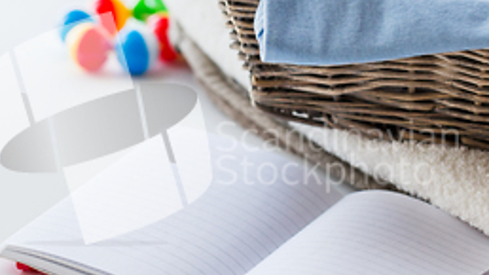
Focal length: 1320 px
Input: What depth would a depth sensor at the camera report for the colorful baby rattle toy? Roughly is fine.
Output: 91 centimetres
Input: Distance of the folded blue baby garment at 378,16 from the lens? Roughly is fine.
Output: 69 centimetres
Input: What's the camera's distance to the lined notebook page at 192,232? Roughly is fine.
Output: 70 centimetres
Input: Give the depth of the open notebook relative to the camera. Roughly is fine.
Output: 65 centimetres
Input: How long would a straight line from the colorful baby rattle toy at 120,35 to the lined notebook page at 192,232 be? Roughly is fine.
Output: 25 centimetres
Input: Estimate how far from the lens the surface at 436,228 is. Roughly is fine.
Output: 69 centimetres
